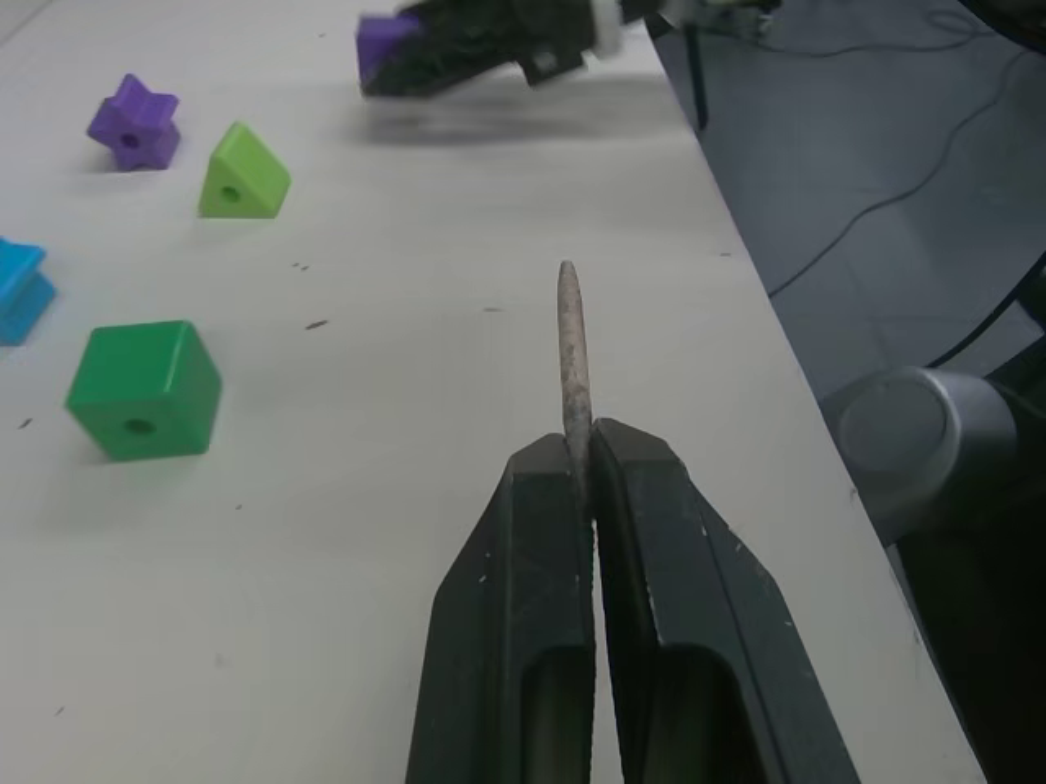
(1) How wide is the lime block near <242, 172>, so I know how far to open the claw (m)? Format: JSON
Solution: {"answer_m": 0.035}
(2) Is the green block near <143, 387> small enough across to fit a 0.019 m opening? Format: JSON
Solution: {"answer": false}
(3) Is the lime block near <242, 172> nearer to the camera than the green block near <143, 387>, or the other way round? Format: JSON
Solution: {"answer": "green block"}
